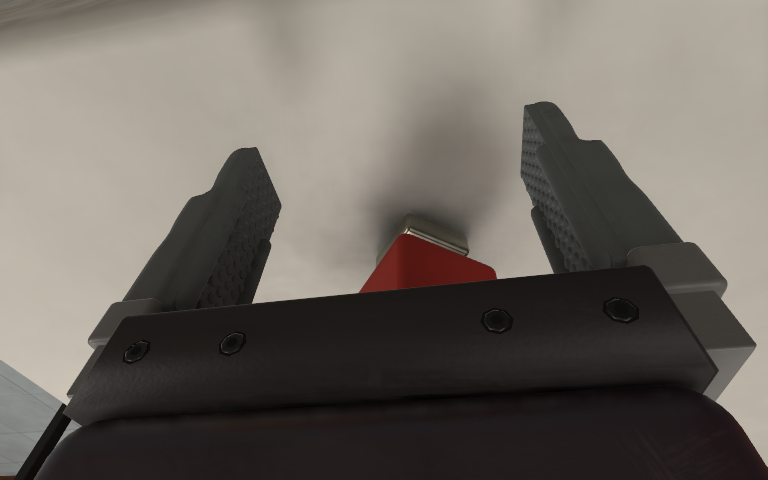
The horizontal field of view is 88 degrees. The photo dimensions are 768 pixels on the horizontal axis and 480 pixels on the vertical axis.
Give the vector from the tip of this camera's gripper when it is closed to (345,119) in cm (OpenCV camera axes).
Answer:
(-2.0, -2.5, 3.2)

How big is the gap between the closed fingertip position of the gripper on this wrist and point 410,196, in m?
0.061

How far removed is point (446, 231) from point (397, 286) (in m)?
0.065

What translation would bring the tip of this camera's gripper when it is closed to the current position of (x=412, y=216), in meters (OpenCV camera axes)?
(0.013, 0.017, 0.063)

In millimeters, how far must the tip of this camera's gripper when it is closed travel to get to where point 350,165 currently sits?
52

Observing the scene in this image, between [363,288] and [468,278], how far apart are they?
0.055 meters

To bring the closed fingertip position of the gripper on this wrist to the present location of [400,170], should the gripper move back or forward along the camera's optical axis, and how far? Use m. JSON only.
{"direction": "forward", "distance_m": 0.049}

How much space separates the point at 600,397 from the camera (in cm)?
5.1

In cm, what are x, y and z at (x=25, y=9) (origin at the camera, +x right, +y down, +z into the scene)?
(-20.4, -13.1, 22.8)

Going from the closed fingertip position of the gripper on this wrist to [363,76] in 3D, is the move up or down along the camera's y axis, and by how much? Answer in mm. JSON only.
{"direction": "up", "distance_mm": 39}

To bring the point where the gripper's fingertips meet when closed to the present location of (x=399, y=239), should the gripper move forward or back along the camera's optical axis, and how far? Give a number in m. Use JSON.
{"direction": "forward", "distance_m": 0.034}

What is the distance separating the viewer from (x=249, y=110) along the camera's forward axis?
18.1 cm

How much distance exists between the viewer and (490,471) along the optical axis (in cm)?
4.6

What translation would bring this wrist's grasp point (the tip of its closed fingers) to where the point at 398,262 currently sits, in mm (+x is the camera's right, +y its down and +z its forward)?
(4, 40, 24)

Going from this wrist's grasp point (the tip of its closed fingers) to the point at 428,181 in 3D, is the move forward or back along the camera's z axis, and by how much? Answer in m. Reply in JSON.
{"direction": "forward", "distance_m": 0.053}

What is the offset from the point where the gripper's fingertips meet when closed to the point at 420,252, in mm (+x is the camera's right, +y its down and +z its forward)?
(14, 36, 30)

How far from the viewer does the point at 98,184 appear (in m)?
0.209

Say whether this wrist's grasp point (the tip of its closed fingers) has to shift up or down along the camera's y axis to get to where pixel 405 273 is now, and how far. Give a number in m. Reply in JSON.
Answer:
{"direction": "down", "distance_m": 0.044}

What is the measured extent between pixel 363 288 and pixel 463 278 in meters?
0.054

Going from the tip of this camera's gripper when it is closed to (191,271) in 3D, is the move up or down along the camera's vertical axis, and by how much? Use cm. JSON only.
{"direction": "down", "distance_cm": 3.8}
